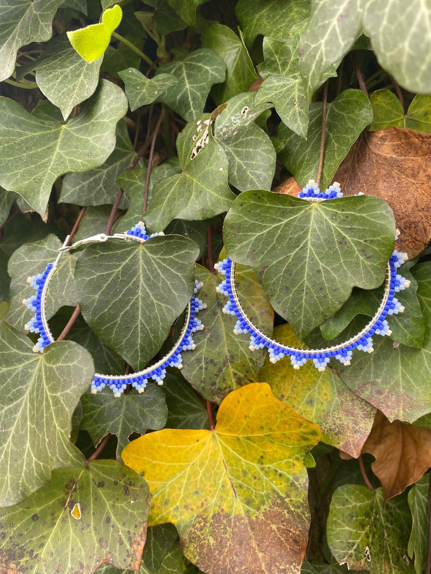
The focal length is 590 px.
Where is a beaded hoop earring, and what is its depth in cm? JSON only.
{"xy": [327, 352], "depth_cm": 20.6}
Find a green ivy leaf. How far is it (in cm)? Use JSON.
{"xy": [309, 249], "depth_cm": 19.2}
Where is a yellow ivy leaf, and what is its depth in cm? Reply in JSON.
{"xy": [320, 398], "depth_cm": 21.7}
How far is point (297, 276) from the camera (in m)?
0.192
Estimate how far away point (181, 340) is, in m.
0.214
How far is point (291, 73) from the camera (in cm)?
21.3
